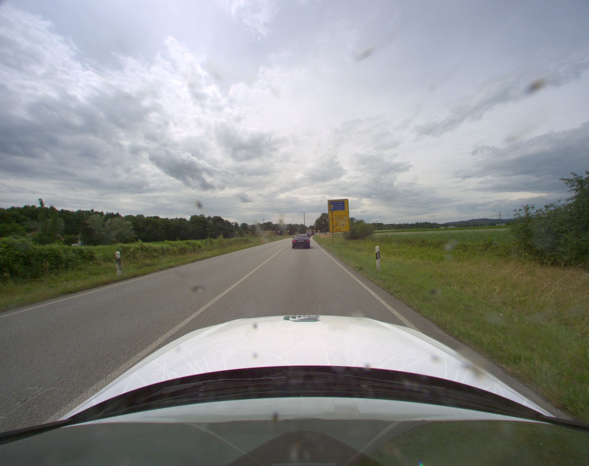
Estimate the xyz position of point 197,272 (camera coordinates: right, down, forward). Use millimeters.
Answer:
(-4220, 1693, 9182)

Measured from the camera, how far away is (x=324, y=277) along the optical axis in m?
7.55

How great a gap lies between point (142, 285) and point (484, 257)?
15.2m

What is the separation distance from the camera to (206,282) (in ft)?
23.4

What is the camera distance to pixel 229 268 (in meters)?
10.1

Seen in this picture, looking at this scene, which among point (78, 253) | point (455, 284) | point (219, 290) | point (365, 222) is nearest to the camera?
point (219, 290)

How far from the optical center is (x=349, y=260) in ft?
36.7

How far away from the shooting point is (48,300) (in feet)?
18.2

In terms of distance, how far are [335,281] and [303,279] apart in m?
1.06

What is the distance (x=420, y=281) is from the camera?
693 centimetres

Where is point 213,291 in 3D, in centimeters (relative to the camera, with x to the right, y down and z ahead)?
(-235, 161, 607)

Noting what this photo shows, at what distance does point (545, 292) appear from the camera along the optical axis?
508 cm

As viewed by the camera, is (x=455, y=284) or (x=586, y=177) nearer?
(x=455, y=284)

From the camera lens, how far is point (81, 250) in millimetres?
11109

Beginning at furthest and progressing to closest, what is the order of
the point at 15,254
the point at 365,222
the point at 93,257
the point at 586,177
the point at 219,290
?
the point at 365,222
the point at 93,257
the point at 15,254
the point at 586,177
the point at 219,290

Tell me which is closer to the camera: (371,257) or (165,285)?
(165,285)

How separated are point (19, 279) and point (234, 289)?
8.67 meters

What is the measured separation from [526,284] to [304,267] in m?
7.10

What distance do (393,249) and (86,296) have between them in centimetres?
1884

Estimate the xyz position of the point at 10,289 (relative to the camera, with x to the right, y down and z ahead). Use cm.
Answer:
(-880, 174, 673)

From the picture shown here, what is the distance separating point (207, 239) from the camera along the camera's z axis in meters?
28.0

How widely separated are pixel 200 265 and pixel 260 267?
3.51m

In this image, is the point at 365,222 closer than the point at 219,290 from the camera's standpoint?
No
